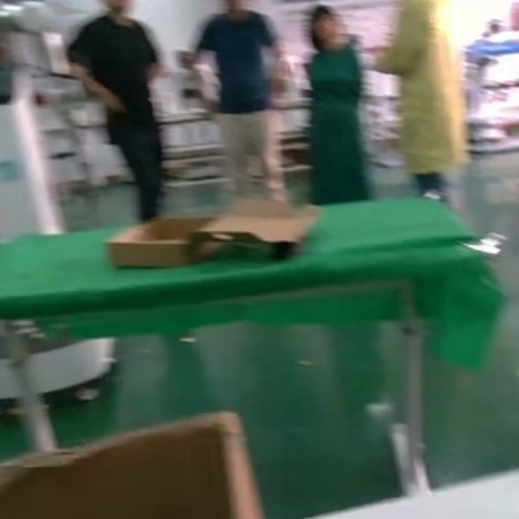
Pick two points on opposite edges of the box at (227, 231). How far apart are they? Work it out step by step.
Real span ≈ 40.6 cm
Edges: (109, 240), (312, 225)
Span in the image = √((312 − 109)² + (240 − 225)²) = 204 px
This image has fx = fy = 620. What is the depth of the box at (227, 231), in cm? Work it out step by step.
Depth = focal length × real span ÷ span in the image = 620 × 40.6 ÷ 204 = 123.4 cm
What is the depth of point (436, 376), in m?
2.159
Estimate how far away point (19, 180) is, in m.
2.090
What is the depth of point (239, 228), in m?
1.178
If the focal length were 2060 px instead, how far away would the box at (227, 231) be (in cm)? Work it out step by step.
Depth = focal length × real span ÷ span in the image = 2060 × 40.6 ÷ 204 = 410.0 cm
